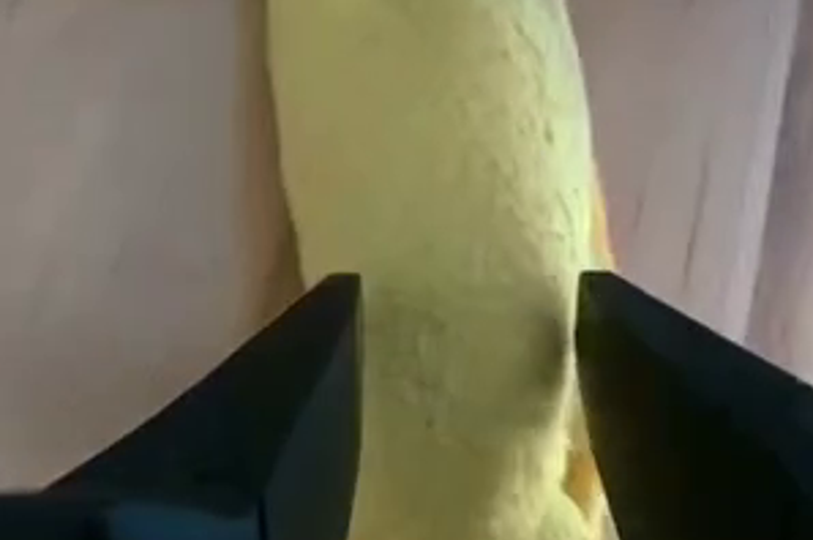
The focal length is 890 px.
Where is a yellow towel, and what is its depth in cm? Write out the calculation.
Pixel: (421, 45)
Opposite edges: (285, 185), (591, 146)
Apparent size = √((591 − 285)² + (185 − 146)²) = 308 px
True size ≈ 4.6 cm
Distance from the camera = focal length × true size / apparent size = 890 × 4.6 / 308 = 13.3 cm
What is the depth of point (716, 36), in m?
0.192
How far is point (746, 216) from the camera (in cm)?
18.2
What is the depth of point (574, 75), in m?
0.137
